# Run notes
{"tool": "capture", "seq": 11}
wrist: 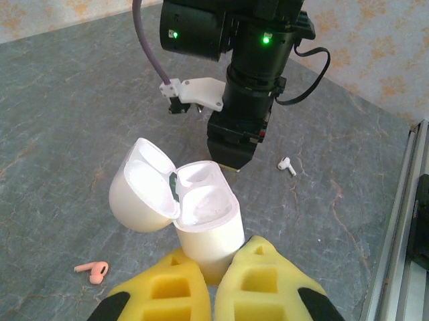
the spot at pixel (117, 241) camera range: 298 millimetres
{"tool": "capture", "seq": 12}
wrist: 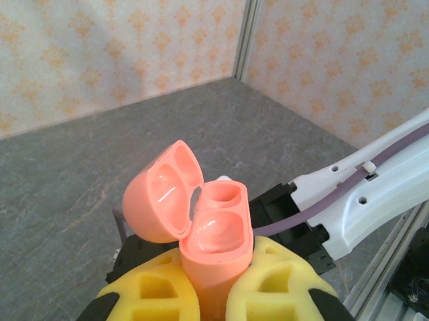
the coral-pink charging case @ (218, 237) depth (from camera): 83 millimetres
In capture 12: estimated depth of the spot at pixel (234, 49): 969 millimetres
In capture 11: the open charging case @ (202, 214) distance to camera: 82 millimetres
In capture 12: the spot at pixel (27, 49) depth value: 546 millimetres
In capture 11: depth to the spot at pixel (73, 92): 432 millimetres
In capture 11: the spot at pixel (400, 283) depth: 341 millimetres
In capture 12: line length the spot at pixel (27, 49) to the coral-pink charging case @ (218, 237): 657 millimetres
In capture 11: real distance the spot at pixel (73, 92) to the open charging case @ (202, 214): 436 millimetres
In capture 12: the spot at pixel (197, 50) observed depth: 857 millimetres
